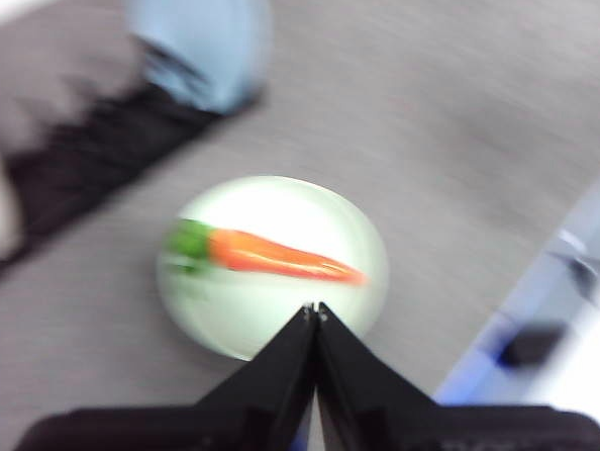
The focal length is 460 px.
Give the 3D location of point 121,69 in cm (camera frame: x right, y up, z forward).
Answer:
(-24.4, 21.5, 64.1)

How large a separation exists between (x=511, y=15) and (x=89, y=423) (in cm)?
79.1

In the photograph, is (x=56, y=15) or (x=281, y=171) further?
(x=56, y=15)

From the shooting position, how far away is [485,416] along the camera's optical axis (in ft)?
0.181

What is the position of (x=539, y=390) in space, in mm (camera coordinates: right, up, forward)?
(208, -143, 393)

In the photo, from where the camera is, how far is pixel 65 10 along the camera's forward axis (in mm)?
721

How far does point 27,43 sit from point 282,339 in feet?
2.457

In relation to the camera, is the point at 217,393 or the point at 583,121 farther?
the point at 583,121

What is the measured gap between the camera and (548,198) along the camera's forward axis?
50.5 centimetres

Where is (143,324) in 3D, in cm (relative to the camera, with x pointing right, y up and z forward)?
(-15.2, -9.6, 45.4)

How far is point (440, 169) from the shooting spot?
21.01 inches

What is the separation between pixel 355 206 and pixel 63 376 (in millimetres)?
329

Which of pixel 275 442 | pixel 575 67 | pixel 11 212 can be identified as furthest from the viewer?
pixel 575 67

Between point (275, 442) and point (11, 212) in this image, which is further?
point (11, 212)

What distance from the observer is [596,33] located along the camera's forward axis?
2.152 ft

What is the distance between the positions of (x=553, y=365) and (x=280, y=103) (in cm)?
42.6

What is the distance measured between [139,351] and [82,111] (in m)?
0.323

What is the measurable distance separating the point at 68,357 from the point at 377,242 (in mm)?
320

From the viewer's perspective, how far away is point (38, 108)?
1.954 ft

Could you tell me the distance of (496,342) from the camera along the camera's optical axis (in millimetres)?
422

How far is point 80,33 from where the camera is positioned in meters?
0.688

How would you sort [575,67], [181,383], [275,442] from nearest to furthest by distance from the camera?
1. [275,442]
2. [181,383]
3. [575,67]

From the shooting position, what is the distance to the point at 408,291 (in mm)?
454
